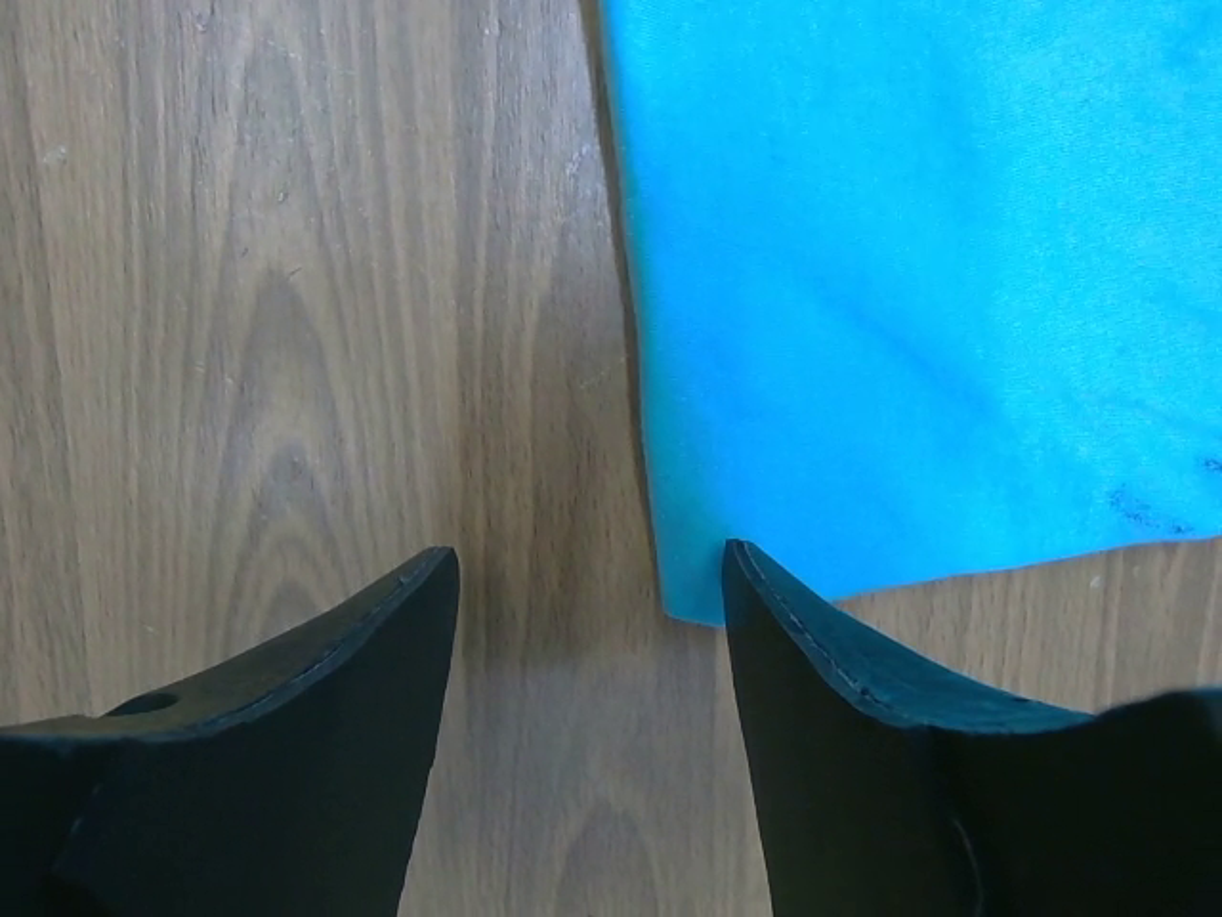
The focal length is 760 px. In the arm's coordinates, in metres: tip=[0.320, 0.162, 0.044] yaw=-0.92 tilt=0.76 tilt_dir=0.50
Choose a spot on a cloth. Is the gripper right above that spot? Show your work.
Cloth: at (927, 220)
Where the gripper would land: (580, 541)
Error right in the picture ≈ 0.074 m
Error up in the picture ≈ 0.068 m
Picture right, in the arm's axes = (cos(yaw), sin(yaw)) = (cos(-0.92), sin(-0.92)) = (0.606, -0.796)
Picture up, in the arm's axes = (-sin(yaw), cos(yaw)) = (0.796, 0.606)
Move = error right × picture right + error up × picture up = 0.074 × (0.606, -0.796) + 0.068 × (0.796, 0.606) = (0.099, -0.018) m
Goal = tip + move = (0.320, 0.162) + (0.099, -0.018) = (0.419, 0.144) m
Distance to move = √(0.099² + (-0.018)²) = 0.101 m
Lined up (within 0.02 m)? 0.101 ≥ 0.02, so no
